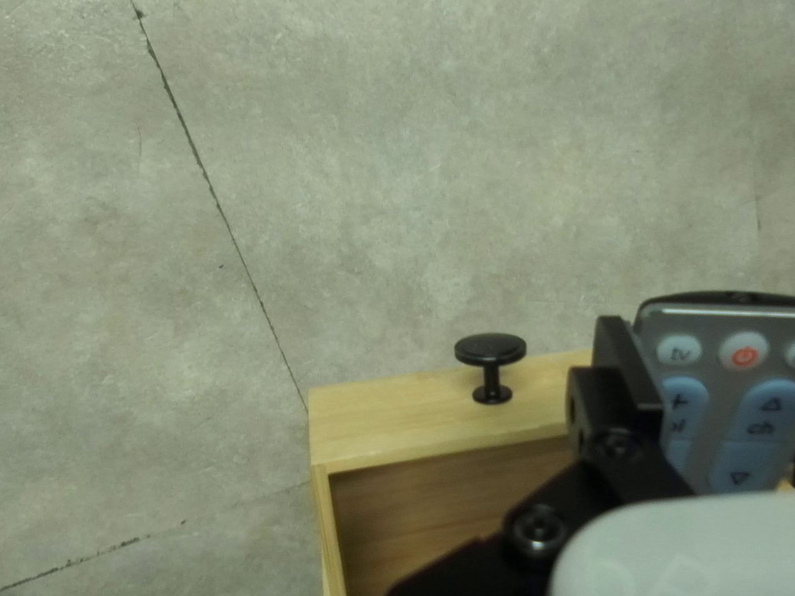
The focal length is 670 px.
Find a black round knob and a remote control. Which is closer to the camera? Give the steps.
Black round knob: pixel (487, 350), depth ≈ 27.1 cm
Remote control: pixel (742, 350), depth ≈ 15.4 cm
Comparison: 15.4 < 27.1
Answer: remote control
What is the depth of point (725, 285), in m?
0.436
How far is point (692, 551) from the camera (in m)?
0.075
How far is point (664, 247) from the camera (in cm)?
41.5
